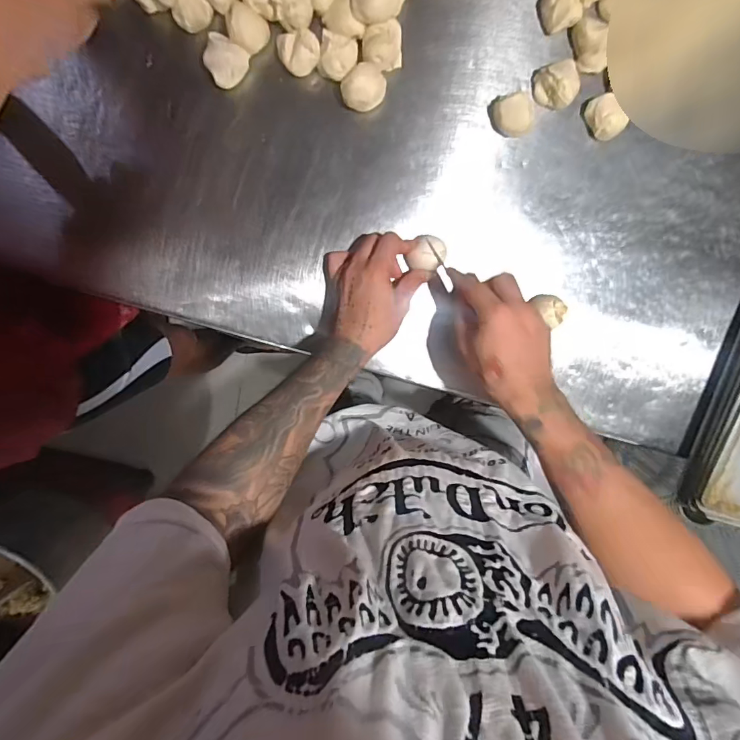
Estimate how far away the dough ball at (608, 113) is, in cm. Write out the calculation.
Opposite edges: (590, 99), (615, 137)
Real span: about 5.0 cm
Span in pixels = sqrt((615 - 590)^2 + (137 - 99)^2) = 45 px
Focal length: about 460 px
Depth = focal length * real span / span in pixels = 460 * 5.0 / 45 = 51.1 cm
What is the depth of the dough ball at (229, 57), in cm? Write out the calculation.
Opposite edges: (205, 48), (245, 76)
Real span: about 5.2 cm
Span in pixels = sqrt((245 - 205)^2 + (76 - 48)^2) = 49 px
Depth = focal length * real span / span in pixels = 460 * 5.2 / 49 = 48.8 cm
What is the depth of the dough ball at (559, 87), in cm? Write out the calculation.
Opposite edges: (557, 61), (557, 110)
Real span: about 5.2 cm
Span in pixels = 110 - 61 = 49 px
Depth = focal length * real span / span in pixels = 460 * 5.2 / 49 = 48.8 cm
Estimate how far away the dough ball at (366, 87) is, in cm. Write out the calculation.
Opposite edges: (363, 61), (363, 112)
Real span: about 5.5 cm
Span in pixels = 112 - 61 = 51 px
Depth = focal length * real span / span in pixels = 460 * 5.5 / 51 = 49.6 cm
